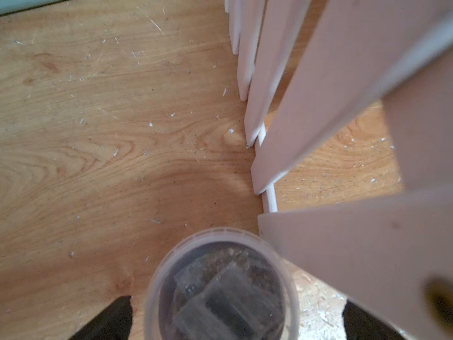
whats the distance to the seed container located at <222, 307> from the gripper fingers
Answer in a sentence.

Measured at the fingertips, my distance to the seed container located at <222, 307> is 6 mm.

